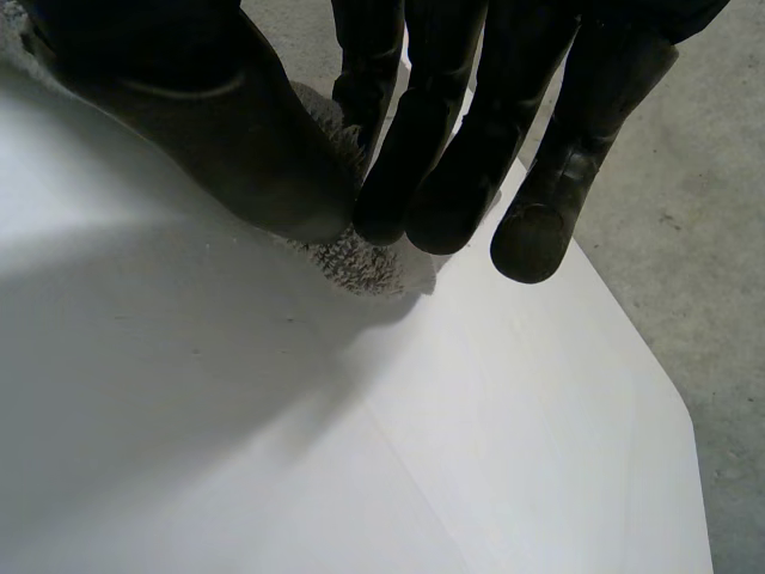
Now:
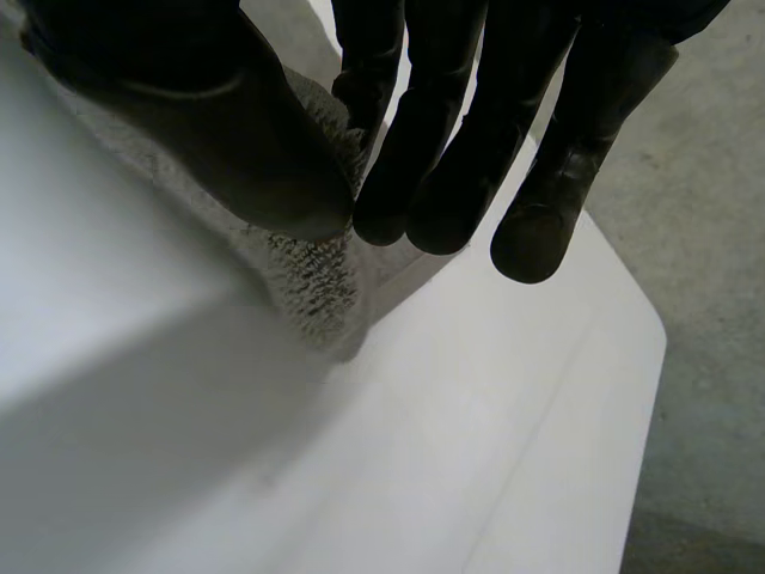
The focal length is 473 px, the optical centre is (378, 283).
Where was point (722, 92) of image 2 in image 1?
[753, 152]
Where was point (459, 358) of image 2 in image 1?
[527, 477]
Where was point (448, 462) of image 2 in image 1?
out of view
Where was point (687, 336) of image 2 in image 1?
[711, 417]
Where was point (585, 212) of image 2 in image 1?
[597, 274]
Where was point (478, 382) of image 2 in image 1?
[552, 512]
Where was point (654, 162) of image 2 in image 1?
[676, 223]
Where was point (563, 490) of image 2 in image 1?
out of view
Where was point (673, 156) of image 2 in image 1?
[697, 217]
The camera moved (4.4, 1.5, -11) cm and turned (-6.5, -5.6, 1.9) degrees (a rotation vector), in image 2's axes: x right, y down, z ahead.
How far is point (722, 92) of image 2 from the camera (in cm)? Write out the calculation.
Match in image 1: (753, 152)
Lens distortion: small
Without the rotation = (753, 152) rotated by (6.5, 5.6, -1.9) degrees = (848, 62)
Shift in x = 848 - 722 = 126 px
Pixels from centre = 848 - 378 = 470 px
Depth = (focal length × move right - pixels from centre × move ahead) / shift = (473 × 4.4 - 470 × (-11)) / 126 = (2081.2 - (-5170)) / 126 = 7251.2 / 126 = 57.5 cm
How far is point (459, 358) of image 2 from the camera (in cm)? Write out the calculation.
Match in image 1: (527, 477)
Lens distortion: small
Without the rotation = (527, 477) rotated by (6.5, 5.6, -1.9) degrees = (578, 417)
Shift in x = 578 - 459 = 119 px
Pixels from centre = 578 - 378 = 200 px
Depth = (focal length × move right - pixels from centre × move ahead) / shift = (473 × 4.4 - 200 × (-11)) / 119 = (2081.2 - (-2200)) / 119 = 4281.2 / 119 = 36.0 cm
